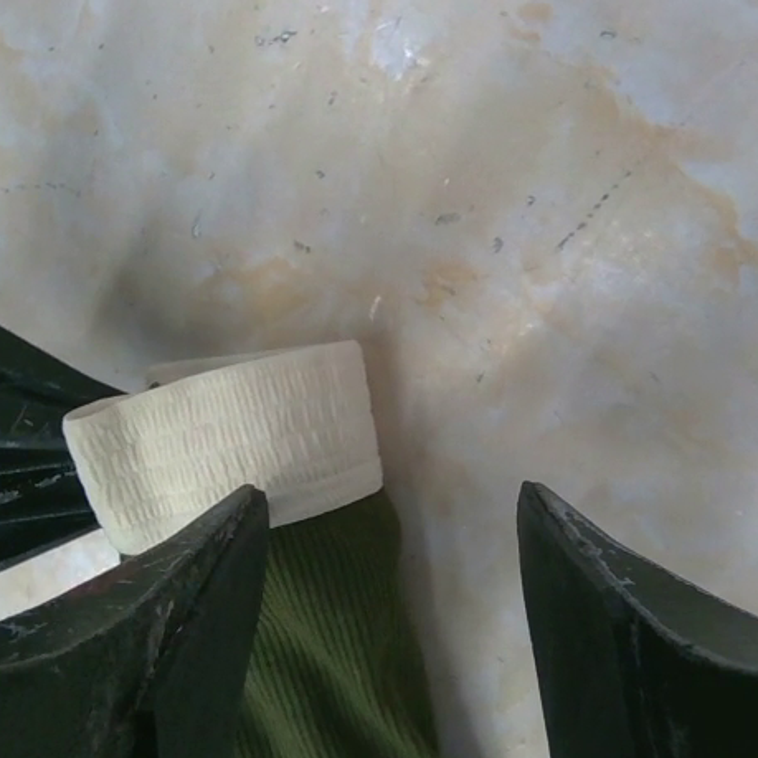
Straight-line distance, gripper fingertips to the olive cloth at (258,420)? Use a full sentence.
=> The olive cloth at (258,420) lies roughly 1.3 inches from the fingertips.
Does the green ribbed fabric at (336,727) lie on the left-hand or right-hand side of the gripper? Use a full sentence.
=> In the photo, the green ribbed fabric is found to the left of the gripper.
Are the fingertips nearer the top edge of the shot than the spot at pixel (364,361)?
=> No.
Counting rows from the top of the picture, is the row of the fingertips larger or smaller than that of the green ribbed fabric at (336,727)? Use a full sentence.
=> The row number is smaller for the fingertips.
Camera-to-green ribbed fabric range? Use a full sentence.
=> The depth of the green ribbed fabric is 6.9 inches.
